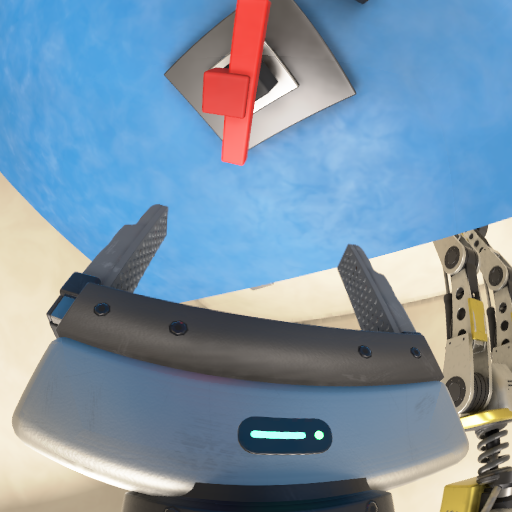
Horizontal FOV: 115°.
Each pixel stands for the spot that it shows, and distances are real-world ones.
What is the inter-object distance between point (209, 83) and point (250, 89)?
0.086 ft

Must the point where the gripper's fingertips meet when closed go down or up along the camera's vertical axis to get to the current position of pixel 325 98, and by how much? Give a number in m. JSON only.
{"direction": "up", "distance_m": 0.127}

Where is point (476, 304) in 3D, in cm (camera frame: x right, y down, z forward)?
(58.1, 12.8, 48.8)

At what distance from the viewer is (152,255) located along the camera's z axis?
0.127m

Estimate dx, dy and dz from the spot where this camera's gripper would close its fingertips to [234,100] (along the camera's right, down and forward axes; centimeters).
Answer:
(-1.5, -8.7, -1.3)

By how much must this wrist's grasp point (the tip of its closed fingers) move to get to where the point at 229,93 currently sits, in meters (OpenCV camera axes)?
(-0.018, -0.090, -0.016)

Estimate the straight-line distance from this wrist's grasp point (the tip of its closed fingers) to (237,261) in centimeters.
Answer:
27.0

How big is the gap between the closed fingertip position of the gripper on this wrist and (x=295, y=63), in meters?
0.155

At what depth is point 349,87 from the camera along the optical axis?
0.174 metres

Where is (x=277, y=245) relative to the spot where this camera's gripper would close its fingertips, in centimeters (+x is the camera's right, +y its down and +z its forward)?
(3.0, -0.5, 21.5)

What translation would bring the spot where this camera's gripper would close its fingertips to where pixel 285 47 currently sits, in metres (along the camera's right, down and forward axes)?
(0.023, -0.161, 0.008)

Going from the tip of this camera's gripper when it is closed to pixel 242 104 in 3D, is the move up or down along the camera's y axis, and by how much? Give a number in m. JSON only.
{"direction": "up", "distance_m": 0.084}

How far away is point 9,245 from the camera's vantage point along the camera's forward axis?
42.51 inches

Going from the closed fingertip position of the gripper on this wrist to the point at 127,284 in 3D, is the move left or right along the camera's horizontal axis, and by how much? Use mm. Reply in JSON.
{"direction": "left", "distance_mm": 54}

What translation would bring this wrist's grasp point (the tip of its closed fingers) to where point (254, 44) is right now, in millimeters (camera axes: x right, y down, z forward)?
(-2, -111, -40)

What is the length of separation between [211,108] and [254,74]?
0.120 ft

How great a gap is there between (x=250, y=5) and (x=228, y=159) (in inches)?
4.36

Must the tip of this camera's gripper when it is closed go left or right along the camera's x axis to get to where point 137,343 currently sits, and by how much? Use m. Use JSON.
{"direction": "left", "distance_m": 0.028}

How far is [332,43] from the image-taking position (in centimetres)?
15.8

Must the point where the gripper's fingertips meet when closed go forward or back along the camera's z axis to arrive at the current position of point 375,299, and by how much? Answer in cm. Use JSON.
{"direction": "back", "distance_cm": 4.1}
